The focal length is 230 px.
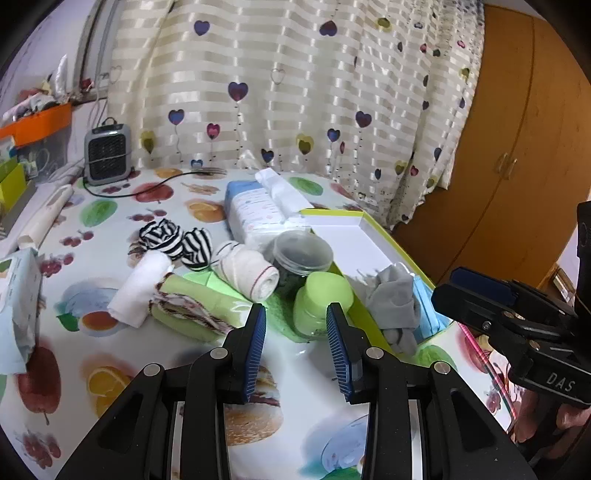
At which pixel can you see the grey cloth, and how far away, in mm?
(397,303), 216 mm

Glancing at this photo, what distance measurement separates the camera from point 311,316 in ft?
0.684

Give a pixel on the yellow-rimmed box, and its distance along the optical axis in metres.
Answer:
(355, 218), 0.448 metres

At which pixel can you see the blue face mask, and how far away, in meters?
(429,314), 0.241 meters

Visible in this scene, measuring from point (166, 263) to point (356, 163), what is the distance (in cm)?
81.6

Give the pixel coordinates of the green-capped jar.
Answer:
(321,303)

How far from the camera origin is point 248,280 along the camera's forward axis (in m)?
0.222

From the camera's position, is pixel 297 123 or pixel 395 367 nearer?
pixel 395 367

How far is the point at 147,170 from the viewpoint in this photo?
1.510ft

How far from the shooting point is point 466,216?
31.39 inches

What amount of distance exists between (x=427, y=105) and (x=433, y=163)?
27.1cm

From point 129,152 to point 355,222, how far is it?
0.526 m

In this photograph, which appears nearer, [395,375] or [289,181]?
[395,375]

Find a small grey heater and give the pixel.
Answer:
(107, 153)

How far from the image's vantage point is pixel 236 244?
0.251 meters

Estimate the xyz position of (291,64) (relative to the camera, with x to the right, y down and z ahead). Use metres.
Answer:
(-0.009, -0.545, 0.503)

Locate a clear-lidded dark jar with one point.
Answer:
[301,255]

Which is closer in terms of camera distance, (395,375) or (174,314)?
(395,375)

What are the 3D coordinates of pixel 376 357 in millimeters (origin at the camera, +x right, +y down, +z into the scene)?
(30, 39, 73)

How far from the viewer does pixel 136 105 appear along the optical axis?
403 millimetres

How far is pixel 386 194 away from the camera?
98.4cm

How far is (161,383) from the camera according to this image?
5.8 centimetres

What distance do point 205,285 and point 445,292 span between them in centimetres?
22.6
